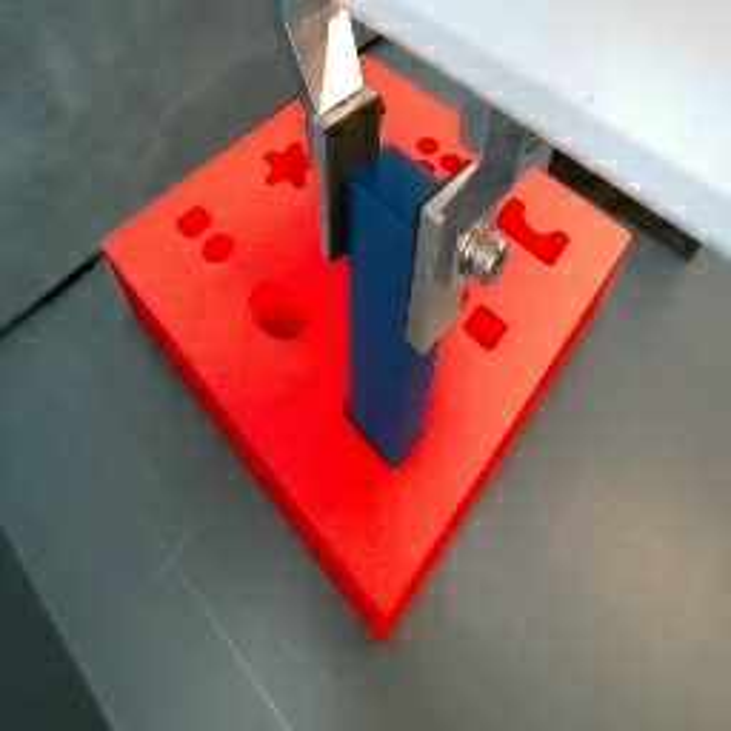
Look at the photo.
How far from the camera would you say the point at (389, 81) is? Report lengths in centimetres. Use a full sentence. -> As far as I can tell, the point at (389, 81) is 34.2 cm from the camera.
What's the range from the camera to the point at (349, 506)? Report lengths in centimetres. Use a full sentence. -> Relative to the camera, the point at (349, 506) sits at a depth of 19.8 cm.
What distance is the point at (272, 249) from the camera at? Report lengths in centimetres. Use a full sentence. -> The range from the camera to the point at (272, 249) is 26.4 cm.
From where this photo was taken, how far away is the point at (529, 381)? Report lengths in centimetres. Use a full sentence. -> The distance between the camera and the point at (529, 381) comes out to 22.8 cm.
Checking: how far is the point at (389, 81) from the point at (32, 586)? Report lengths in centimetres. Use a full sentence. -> The distance of the point at (389, 81) from the point at (32, 586) is about 33.5 cm.
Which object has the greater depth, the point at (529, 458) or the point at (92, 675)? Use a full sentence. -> Between the point at (92, 675) and the point at (529, 458), the one that lies farther from the camera is the point at (529, 458).
